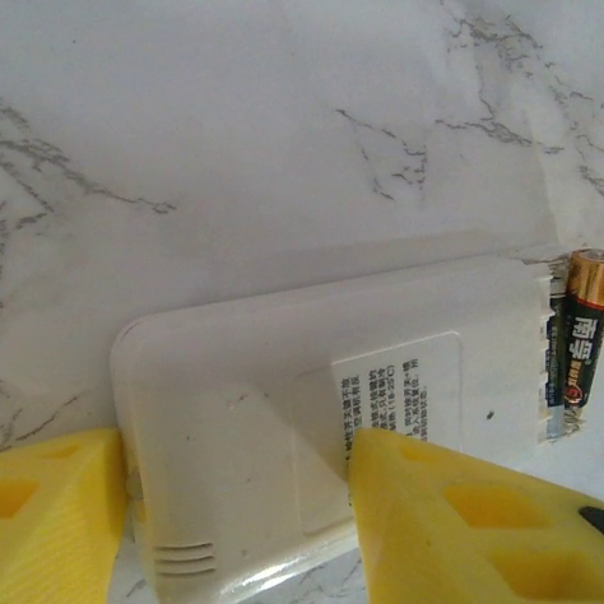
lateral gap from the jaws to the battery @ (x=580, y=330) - 3.3 inches to the right
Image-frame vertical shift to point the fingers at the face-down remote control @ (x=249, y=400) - up
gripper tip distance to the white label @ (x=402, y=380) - 1.3 inches
